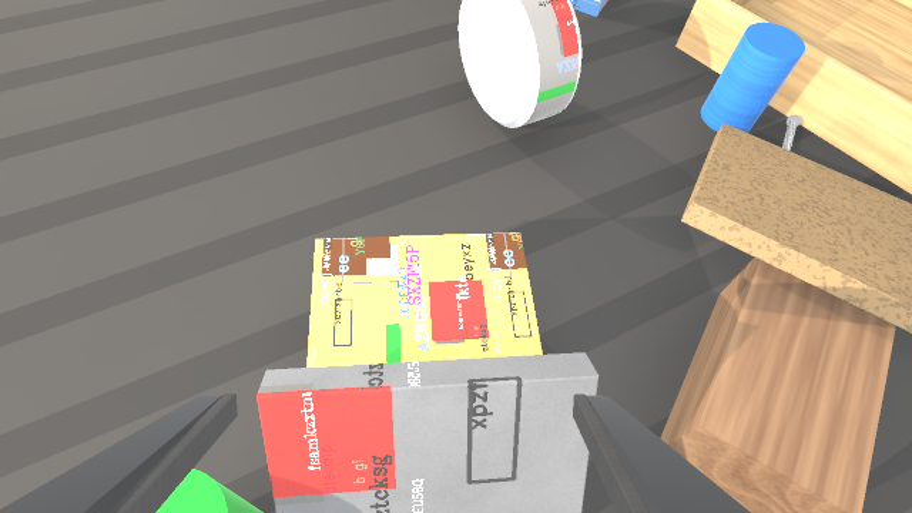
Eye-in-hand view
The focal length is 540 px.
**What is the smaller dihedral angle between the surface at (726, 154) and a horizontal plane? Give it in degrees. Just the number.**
22

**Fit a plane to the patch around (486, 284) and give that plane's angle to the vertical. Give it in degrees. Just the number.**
90

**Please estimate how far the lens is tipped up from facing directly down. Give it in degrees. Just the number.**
33

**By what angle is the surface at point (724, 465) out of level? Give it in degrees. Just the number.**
90

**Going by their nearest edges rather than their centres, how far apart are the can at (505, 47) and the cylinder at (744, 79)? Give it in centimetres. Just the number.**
9.9

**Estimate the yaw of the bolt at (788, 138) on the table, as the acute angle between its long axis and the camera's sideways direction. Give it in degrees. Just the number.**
62

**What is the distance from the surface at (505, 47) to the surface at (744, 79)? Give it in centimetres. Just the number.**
14.5

